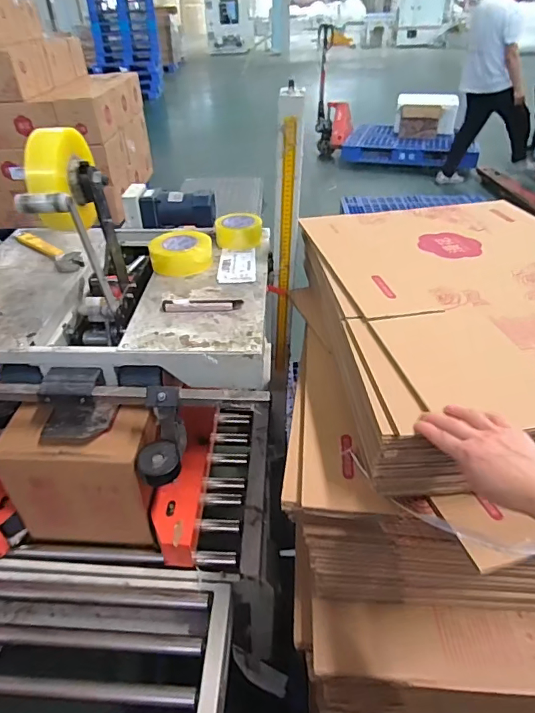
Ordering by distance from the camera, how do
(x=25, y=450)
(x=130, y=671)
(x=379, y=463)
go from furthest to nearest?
(x=130, y=671) → (x=25, y=450) → (x=379, y=463)

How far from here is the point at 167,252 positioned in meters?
1.017

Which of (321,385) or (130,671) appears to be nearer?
(321,385)

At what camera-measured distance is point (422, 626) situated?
2.258ft

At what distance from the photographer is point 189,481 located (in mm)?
965

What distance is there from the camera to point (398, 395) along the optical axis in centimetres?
59.7

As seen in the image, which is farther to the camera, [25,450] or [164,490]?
[164,490]

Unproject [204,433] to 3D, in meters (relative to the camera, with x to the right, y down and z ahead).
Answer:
(-0.145, 0.177, 1.067)

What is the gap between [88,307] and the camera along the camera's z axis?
0.911 m

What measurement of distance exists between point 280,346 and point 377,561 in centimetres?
61.5

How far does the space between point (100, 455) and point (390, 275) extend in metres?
0.600

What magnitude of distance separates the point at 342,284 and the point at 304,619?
54.9 centimetres

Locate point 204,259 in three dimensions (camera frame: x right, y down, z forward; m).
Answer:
(-0.142, -0.219, 1.043)

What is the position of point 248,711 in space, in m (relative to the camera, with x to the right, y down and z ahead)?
(-0.046, 0.868, 1.139)

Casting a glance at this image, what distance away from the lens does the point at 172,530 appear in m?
0.892

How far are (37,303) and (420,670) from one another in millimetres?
918

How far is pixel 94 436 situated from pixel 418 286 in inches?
24.36

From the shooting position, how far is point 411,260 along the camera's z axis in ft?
2.907

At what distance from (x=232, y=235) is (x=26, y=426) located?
61.2 cm

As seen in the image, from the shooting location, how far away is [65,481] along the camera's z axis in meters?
0.820

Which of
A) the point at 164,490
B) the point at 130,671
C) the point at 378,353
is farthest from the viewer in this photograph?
the point at 130,671

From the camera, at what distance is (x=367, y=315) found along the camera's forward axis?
745 millimetres

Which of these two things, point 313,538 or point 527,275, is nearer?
point 313,538
